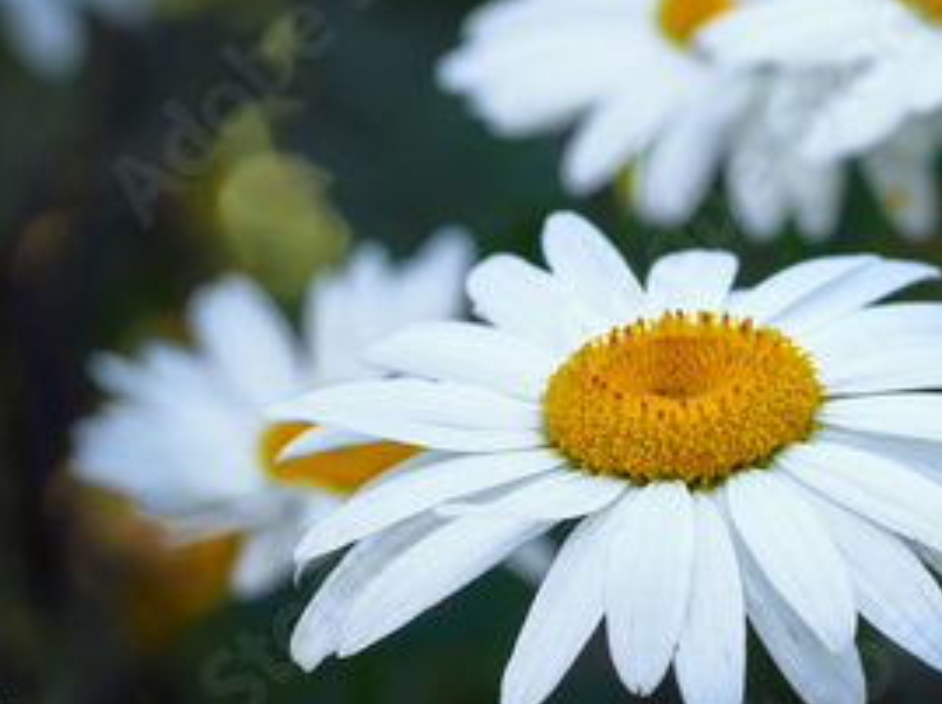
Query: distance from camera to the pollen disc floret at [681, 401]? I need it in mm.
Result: 248 mm or so.
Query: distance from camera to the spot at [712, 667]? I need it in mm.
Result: 234 mm or so.
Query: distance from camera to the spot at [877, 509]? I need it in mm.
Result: 243 mm or so.
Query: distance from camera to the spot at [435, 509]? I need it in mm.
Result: 243 mm or so.
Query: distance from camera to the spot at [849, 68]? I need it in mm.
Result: 316 mm or so.
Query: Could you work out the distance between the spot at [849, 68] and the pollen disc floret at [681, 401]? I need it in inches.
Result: About 3 in apart.
